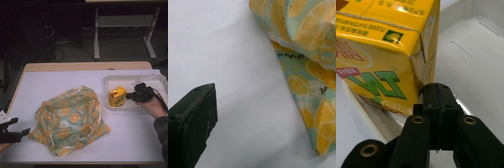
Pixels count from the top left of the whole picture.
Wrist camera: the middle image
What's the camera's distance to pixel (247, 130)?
About 6.2 inches
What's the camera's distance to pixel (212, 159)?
About 5.8 inches
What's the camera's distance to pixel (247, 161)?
About 5.6 inches
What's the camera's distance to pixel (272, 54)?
About 7.8 inches
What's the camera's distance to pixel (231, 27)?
About 8.8 inches
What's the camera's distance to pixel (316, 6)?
About 5.0 inches
